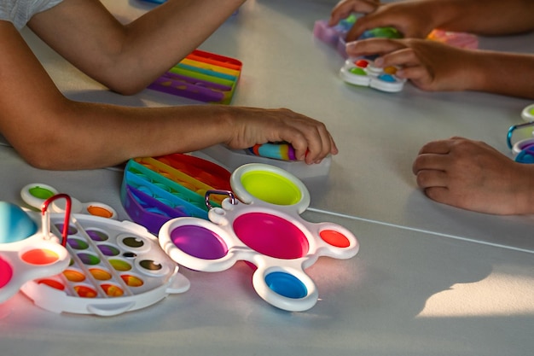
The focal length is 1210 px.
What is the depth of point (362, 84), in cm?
120.9
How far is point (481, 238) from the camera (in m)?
0.966
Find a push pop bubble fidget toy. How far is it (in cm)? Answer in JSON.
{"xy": [261, 236], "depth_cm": 87.7}
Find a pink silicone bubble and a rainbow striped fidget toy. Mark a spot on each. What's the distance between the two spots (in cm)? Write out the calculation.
Pink silicone bubble: at (271, 236), depth: about 87.9 cm
Rainbow striped fidget toy: at (201, 78), depth: about 111.8 cm
Gap in the image plane: about 14.9 cm
Depth gap = 111.8 - 87.9 = 23.9 cm
Total distance = sqrt(gap in the image plane^2 + depth gap^2) = sqrt(14.9^2 + 23.9^2) = 28.2 cm
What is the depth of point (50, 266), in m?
0.766
